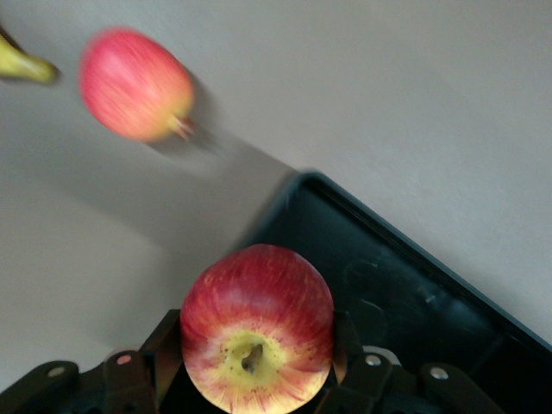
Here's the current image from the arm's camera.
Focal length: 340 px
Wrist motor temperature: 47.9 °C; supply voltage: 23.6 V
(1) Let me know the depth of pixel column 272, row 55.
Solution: about 11.3 inches
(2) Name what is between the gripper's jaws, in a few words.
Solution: a red and yellow apple
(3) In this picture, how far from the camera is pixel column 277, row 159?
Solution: about 12.1 inches
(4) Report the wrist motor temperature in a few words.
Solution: 47.9 °C
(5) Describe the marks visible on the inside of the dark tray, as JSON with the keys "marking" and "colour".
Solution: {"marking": "faint curved scuffs", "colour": "pale grey"}
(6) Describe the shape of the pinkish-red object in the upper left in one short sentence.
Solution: It is roundish, with a small pointed tuft at one end.
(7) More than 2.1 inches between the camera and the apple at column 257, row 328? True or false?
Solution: true
